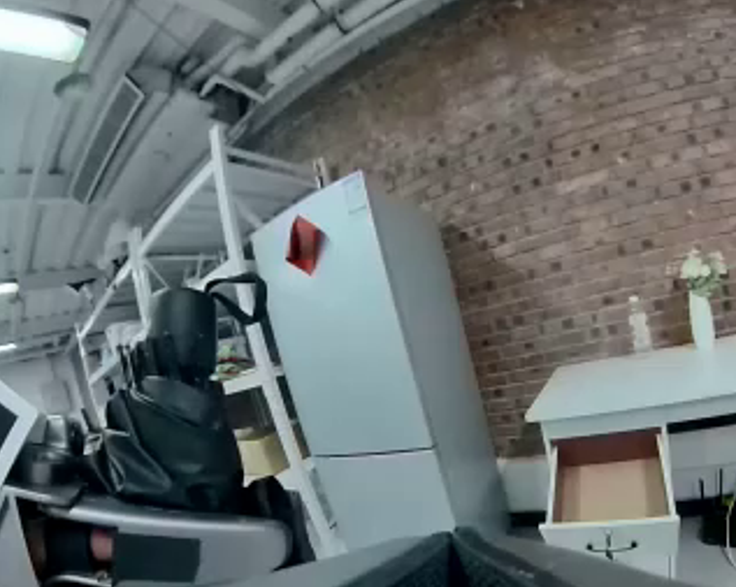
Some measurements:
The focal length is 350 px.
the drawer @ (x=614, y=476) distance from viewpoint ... 0.674 meters.
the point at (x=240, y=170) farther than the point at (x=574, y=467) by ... 0.659 meters.
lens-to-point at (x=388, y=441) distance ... 0.986 meters.
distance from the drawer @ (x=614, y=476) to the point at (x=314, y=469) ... 1.022 meters.
